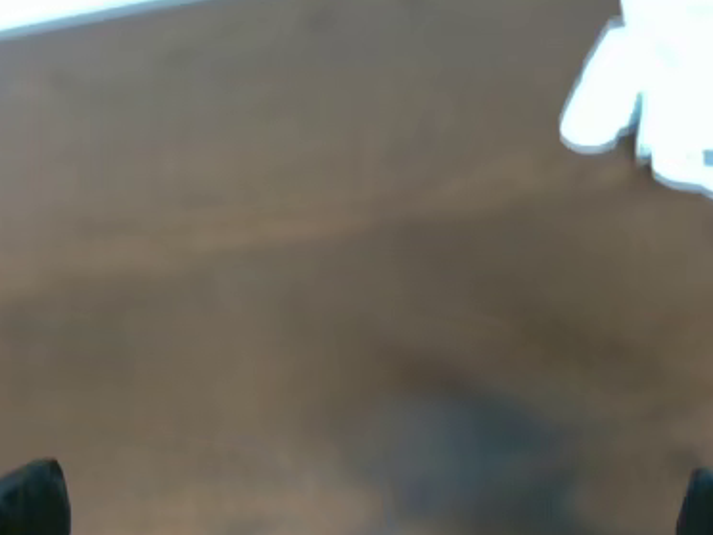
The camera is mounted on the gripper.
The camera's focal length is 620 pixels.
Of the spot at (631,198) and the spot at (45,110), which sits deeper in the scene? It's the spot at (45,110).
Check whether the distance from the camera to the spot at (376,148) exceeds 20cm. yes
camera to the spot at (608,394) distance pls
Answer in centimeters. Depth: 32.3cm.
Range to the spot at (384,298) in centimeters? I'd estimate 37.9cm.
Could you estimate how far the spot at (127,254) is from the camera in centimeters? It's 43.2cm away.
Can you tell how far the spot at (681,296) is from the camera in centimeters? I'd estimate 35.1cm.
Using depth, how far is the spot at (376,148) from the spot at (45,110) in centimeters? Roughly 30.1cm.
